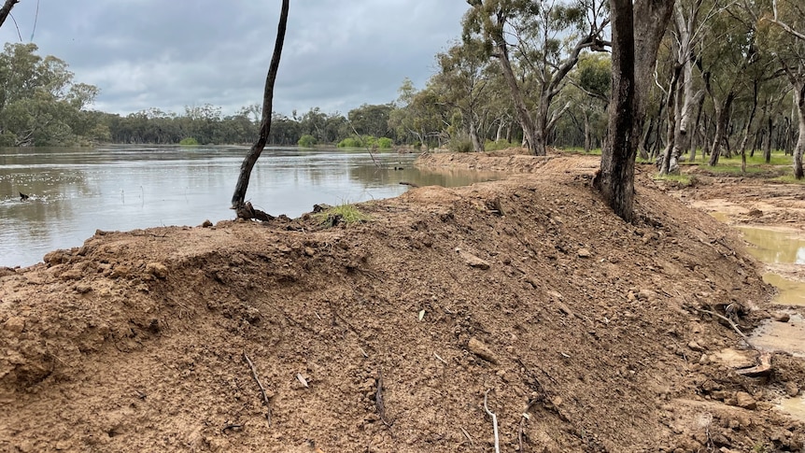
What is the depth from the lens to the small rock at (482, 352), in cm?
320.9
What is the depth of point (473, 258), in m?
4.371
